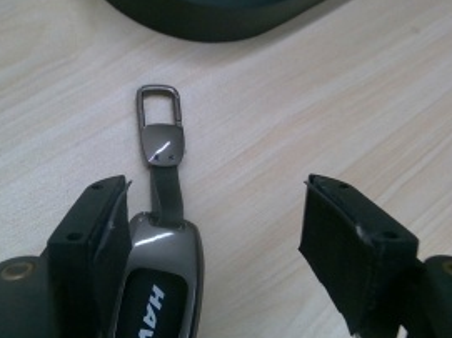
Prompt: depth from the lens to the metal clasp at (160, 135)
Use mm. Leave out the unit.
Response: 168

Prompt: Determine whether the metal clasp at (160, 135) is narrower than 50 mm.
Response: yep

